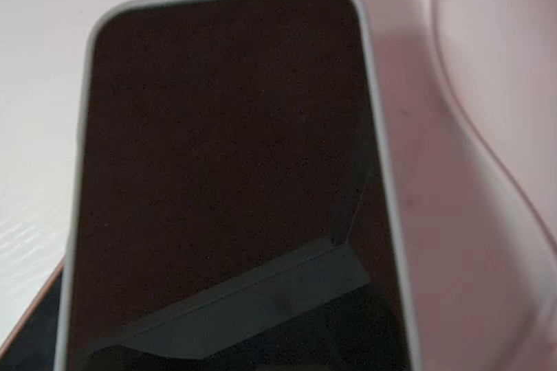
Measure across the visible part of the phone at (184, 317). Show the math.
Real size ≈ 8.0 cm
Edges: (59, 317), (412, 317)
Apparent size = 412 - 59 = 353 px
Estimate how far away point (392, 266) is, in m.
0.107
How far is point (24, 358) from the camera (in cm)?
16.6
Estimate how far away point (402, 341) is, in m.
0.100
